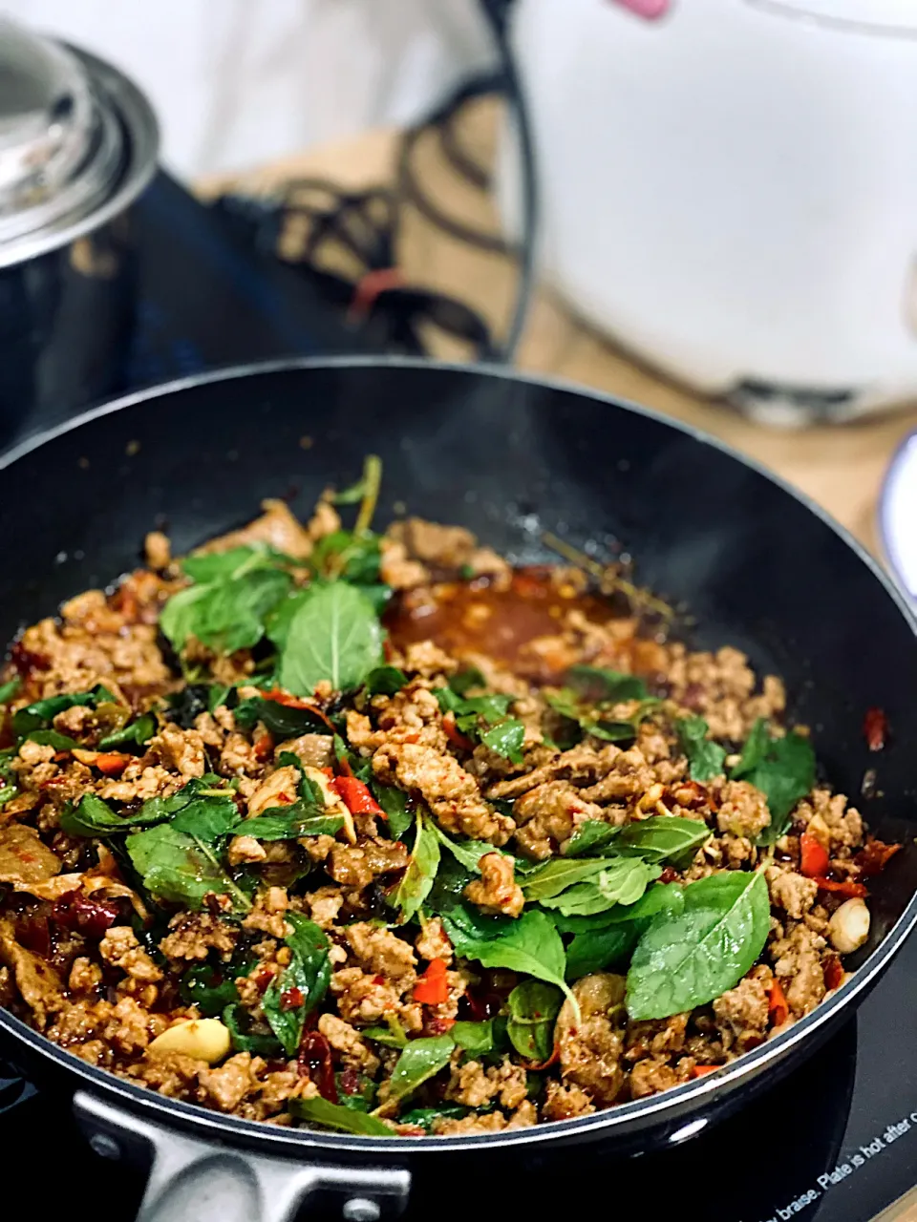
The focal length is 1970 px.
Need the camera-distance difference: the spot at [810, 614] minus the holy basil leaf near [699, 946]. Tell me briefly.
Around 0.111 metres deeper.
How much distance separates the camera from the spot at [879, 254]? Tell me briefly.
Depth: 0.651 metres.
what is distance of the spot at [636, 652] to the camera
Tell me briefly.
Maybe 0.637 metres.
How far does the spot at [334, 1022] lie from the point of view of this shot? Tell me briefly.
About 0.485 metres from the camera.
